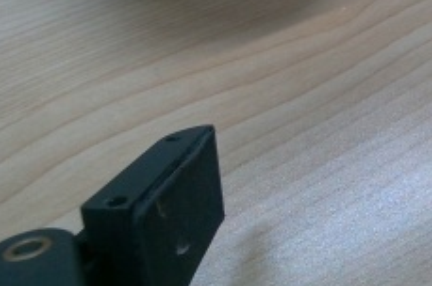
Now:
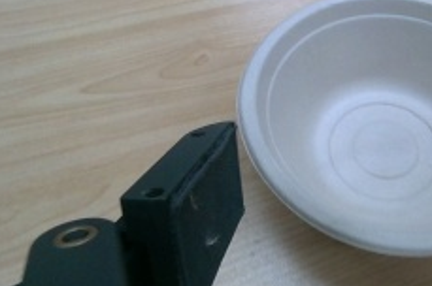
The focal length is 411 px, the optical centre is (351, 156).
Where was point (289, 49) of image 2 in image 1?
out of view
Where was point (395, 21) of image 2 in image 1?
out of view
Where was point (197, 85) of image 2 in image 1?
out of view
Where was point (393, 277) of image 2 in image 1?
[221, 18]
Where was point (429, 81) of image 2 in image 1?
out of view
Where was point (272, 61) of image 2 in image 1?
out of view
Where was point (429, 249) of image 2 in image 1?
out of view
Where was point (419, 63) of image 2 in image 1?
out of view
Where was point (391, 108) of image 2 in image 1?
out of view
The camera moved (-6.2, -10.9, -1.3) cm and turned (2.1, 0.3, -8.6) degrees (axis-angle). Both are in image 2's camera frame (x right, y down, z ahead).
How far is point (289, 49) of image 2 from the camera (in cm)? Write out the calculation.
Same point in image 1: out of view, so can't triangulate
Estimated depth ≈ 18.7 cm
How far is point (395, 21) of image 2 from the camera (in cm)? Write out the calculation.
Same point in image 1: out of view, so can't triangulate
Estimated depth ≈ 20.7 cm
